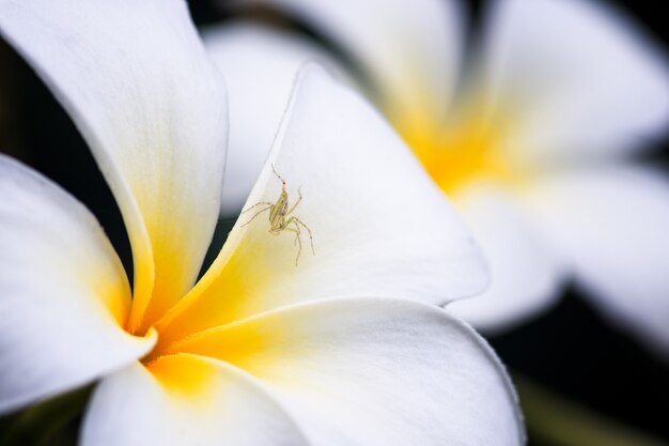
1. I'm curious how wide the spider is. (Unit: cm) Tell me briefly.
That'd be about 0.8 cm.
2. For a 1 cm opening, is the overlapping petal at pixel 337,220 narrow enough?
No.
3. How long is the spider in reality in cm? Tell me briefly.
That's around 1.2 cm.
